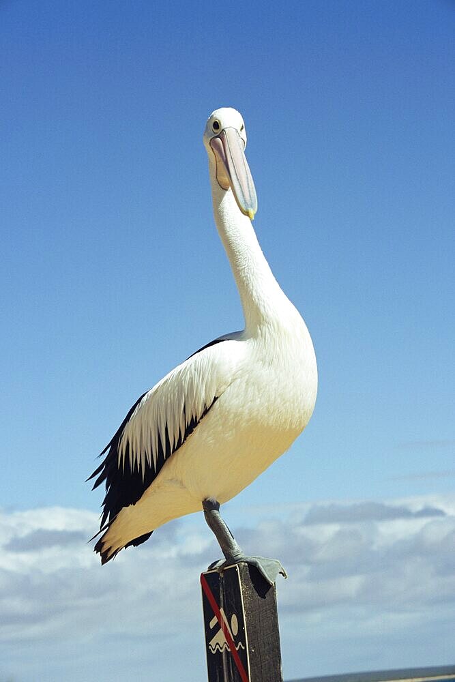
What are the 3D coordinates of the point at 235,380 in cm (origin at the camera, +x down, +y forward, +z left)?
(22, 474, -4)

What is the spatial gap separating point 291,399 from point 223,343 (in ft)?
1.77

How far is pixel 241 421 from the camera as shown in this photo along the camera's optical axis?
466 centimetres

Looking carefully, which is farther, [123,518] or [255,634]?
[123,518]

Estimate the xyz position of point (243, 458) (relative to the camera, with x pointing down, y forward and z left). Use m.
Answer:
(0.66, 4.73, -0.09)

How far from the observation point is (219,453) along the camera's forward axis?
471cm

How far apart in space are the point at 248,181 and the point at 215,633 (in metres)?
2.66

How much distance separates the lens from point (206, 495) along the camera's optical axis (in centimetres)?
481

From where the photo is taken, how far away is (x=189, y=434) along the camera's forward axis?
16.0 ft

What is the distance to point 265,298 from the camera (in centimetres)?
496

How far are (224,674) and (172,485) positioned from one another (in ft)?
3.84

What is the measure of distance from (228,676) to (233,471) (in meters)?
1.10

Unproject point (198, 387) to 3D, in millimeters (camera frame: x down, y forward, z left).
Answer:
(265, 4832, 169)

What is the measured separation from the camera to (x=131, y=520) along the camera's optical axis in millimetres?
5285

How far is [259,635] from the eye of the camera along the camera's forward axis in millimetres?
4125

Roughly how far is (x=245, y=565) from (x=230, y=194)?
234 cm

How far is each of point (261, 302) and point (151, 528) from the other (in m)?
1.66

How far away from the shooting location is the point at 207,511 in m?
4.82

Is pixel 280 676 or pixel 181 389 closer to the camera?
pixel 280 676

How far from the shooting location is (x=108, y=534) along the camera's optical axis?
17.8 ft

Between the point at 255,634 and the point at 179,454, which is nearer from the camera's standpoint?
the point at 255,634
